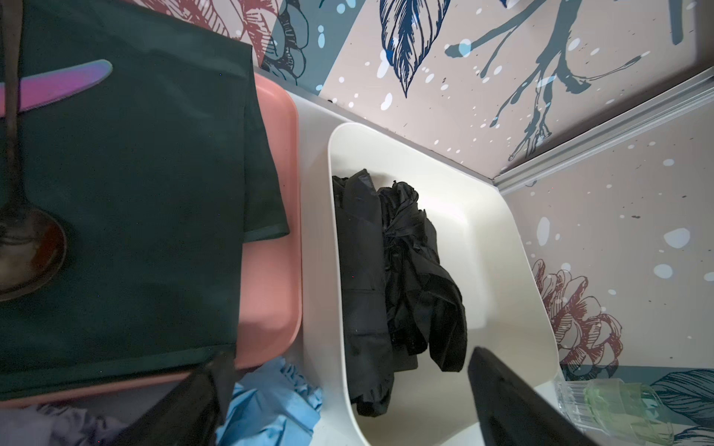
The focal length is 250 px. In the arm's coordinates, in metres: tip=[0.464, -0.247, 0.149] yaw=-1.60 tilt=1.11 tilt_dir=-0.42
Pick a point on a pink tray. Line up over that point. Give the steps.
Pink tray: at (270, 270)
Spot straight below the gripper: (249, 363)
Gap right in the picture ≈ 0.005 m
Gap up in the picture ≈ 0.067 m
Picture right, in the arm's axes = (cos(yaw), sin(yaw)) = (cos(-1.60), sin(-1.60)) = (-0.029, -1.000)
Picture up, in the arm's axes = (-sin(yaw), cos(yaw)) = (1.000, -0.029)
Move = gap right × picture right + gap up × picture up = 0.005 × (-0.029, -1.000) + 0.067 × (1.000, -0.029) = (0.067, -0.007) m
Goal = tip + move = (0.464, -0.247) + (0.067, -0.007) = (0.531, -0.254) m
Distance to move = √(0.067² + (-0.007)²) = 0.067 m
Lined up already (within 0.02 m)? 0.067 ≥ 0.02, so no
